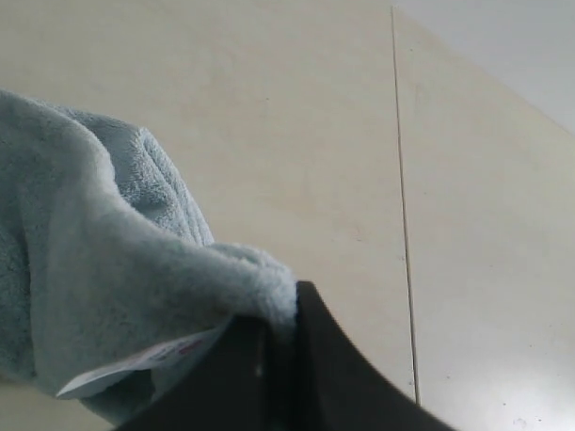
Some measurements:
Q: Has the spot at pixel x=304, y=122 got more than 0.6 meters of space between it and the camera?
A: No.
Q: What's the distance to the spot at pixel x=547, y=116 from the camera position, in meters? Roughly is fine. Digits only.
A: 0.86
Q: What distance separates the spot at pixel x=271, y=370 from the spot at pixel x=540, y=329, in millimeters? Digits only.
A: 586
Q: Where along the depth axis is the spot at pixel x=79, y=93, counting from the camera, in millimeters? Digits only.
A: 338
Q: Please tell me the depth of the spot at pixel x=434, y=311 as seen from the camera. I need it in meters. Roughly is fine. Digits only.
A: 0.48
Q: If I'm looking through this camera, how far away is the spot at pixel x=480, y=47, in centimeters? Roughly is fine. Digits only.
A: 73
